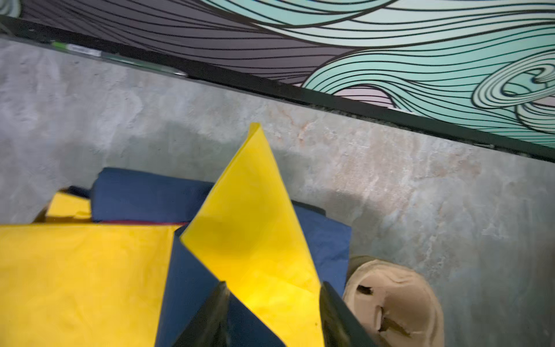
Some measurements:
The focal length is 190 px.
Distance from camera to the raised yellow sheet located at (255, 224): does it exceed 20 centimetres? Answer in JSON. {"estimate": false}
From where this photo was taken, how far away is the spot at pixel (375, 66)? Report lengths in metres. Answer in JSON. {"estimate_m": 0.248}
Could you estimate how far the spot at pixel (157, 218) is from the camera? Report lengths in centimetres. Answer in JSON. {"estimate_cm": 14.7}
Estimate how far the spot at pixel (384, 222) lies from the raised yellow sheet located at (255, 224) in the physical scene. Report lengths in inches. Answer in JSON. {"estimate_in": 7.8}
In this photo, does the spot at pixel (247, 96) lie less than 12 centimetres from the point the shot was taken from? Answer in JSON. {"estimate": false}
